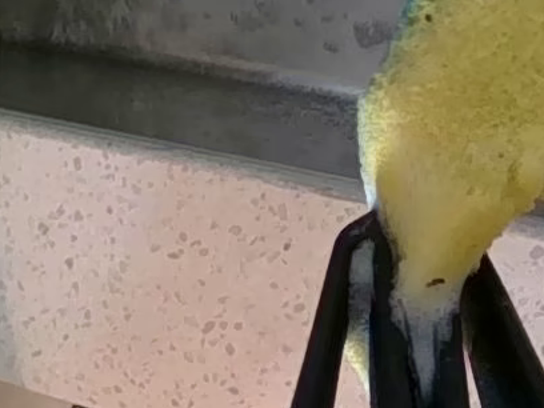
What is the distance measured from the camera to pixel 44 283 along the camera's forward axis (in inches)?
12.78

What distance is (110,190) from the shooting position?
310mm

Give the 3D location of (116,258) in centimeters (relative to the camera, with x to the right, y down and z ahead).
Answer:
(-5.6, 2.0, 31.2)

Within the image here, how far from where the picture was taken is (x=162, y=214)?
30.3 cm

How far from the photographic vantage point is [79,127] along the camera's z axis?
32.1 cm

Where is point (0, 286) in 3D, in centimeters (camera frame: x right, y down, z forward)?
(-10.3, 3.1, 33.2)

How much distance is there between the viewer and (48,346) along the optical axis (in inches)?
12.90

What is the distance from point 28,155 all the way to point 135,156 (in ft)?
0.143

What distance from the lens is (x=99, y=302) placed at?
317 mm

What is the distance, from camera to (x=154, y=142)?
1.017 feet

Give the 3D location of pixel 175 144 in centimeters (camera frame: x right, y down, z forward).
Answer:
(-3.4, -2.1, 30.8)

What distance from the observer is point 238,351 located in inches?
11.71

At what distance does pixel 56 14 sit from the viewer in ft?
1.816

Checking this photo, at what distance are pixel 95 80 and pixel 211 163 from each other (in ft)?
0.655
